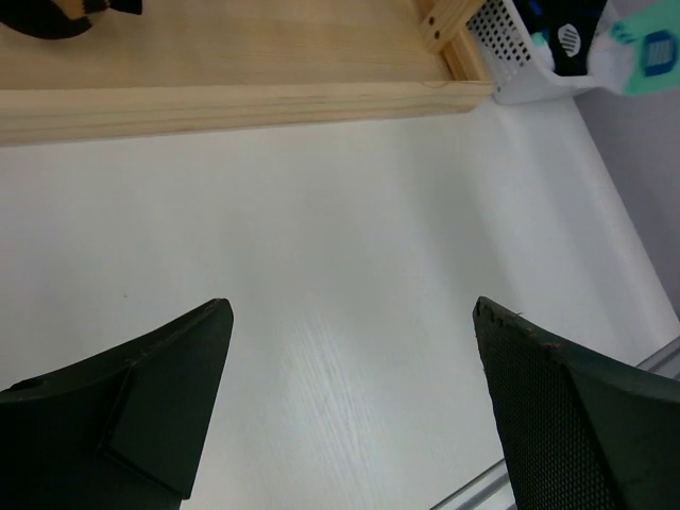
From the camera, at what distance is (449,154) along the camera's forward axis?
1.789 ft

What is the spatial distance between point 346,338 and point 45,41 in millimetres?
384

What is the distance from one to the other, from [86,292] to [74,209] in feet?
0.233

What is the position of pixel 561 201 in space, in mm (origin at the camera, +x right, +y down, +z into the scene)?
(324, -81, 618)

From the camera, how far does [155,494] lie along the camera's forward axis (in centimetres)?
9.5

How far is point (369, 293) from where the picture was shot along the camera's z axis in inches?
17.04

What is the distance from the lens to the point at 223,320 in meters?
0.144

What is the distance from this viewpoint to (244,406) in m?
0.350

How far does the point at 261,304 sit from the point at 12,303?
0.187 metres

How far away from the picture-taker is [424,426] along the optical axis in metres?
0.415

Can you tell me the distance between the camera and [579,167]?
26.18 inches

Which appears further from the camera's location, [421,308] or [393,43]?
[393,43]

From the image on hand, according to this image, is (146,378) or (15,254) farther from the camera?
(15,254)

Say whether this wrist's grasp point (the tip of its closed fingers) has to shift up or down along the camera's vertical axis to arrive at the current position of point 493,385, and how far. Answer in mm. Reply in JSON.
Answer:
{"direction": "down", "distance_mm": 21}

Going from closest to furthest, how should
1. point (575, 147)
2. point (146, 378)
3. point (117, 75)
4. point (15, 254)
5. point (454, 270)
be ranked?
point (146, 378) → point (15, 254) → point (117, 75) → point (454, 270) → point (575, 147)

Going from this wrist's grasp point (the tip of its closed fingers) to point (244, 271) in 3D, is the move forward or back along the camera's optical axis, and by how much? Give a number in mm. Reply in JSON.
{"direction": "forward", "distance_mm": 236}

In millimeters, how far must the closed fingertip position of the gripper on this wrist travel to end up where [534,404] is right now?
69

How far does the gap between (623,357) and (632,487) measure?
0.620 metres

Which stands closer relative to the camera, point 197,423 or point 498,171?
point 197,423

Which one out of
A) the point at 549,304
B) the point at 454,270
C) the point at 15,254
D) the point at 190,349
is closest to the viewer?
the point at 190,349

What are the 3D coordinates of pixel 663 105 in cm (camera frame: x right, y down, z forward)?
(50.6, -23.8, 65.2)

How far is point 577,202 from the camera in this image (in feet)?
2.083

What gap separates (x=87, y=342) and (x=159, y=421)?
0.886 feet

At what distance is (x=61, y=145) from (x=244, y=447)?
0.981 ft

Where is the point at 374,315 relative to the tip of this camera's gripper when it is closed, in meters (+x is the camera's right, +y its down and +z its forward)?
(0.029, 0.042, 0.279)

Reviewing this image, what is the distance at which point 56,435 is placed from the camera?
0.064 meters

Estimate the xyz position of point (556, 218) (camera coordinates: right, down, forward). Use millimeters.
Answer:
(307, -54, 601)
